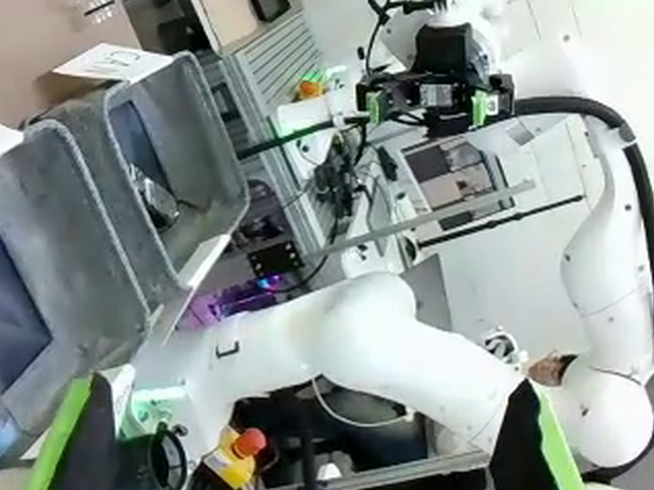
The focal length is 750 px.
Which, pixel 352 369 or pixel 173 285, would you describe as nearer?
pixel 173 285

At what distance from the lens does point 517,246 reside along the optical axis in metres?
3.815

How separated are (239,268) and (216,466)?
4.185 feet

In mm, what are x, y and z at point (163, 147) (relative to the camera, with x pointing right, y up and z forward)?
(-214, 129, 959)

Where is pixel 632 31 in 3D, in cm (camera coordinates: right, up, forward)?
(152.7, 103.2, 338.6)

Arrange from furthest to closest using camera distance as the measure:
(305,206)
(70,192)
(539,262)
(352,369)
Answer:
(539,262)
(305,206)
(352,369)
(70,192)

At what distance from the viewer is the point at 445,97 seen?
747mm

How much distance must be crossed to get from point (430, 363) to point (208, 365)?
0.288 metres

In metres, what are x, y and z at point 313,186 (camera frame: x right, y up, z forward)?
(-0.039, 0.179, 2.275)

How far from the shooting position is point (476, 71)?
0.731 metres

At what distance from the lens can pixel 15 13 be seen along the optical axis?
0.740 meters

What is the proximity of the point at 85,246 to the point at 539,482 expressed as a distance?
1.937 ft

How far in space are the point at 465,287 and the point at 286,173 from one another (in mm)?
2104

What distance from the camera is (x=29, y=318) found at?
64.4 cm

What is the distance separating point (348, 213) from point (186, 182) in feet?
4.881

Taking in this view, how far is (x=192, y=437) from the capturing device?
1011 millimetres

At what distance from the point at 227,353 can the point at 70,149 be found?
0.421 metres

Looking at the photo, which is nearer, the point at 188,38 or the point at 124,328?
the point at 124,328

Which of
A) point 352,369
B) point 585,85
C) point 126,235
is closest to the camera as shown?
point 126,235

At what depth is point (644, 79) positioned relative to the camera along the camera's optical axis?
11.357 feet

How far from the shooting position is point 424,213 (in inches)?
116.77

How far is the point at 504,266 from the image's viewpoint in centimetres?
386.9

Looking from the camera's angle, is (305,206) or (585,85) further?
(305,206)
